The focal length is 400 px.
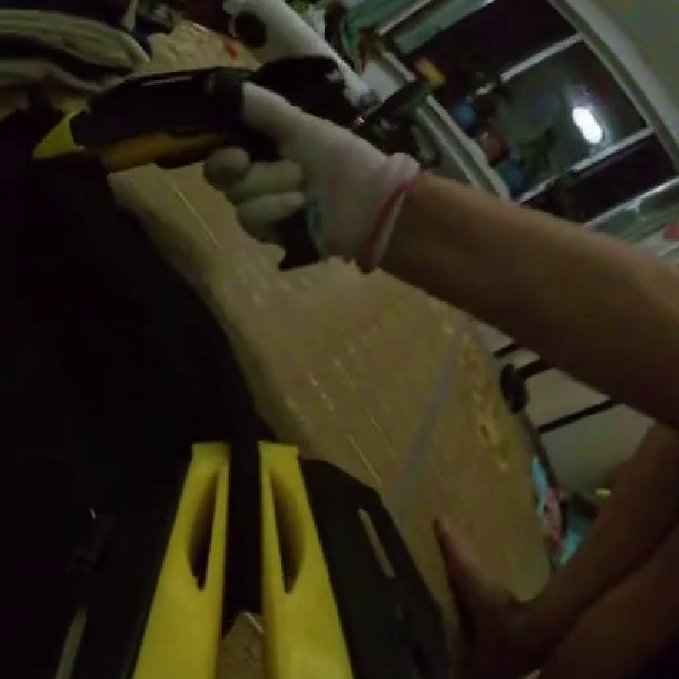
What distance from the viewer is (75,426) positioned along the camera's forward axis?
166 millimetres

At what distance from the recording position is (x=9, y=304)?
167 mm

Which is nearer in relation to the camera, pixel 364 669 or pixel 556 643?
pixel 364 669

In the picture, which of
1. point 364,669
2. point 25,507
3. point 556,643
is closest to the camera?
point 364,669

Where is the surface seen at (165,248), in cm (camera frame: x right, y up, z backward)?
(-13.5, 8.0, -31.0)

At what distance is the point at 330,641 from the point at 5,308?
21.4 cm

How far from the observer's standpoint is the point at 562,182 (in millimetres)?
3145

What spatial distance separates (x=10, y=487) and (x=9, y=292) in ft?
0.347

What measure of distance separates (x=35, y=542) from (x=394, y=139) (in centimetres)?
282.0

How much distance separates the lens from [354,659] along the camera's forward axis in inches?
2.21

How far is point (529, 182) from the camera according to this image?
10.641 feet

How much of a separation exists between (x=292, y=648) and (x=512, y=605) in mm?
493

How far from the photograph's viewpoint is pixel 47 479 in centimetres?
14.2

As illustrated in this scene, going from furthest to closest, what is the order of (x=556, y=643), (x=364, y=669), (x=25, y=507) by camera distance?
(x=556, y=643)
(x=25, y=507)
(x=364, y=669)

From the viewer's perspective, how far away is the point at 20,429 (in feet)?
0.469

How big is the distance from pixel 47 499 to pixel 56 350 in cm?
7.9

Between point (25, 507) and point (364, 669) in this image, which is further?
point (25, 507)

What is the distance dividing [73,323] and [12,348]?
1.50 inches

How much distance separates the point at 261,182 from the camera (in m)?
0.243

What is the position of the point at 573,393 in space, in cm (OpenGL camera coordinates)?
(78.2, -12.4, -125.2)

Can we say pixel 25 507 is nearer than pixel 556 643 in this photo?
Yes

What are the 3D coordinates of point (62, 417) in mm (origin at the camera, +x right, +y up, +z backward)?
(-133, -30, -163)

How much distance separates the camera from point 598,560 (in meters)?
0.359
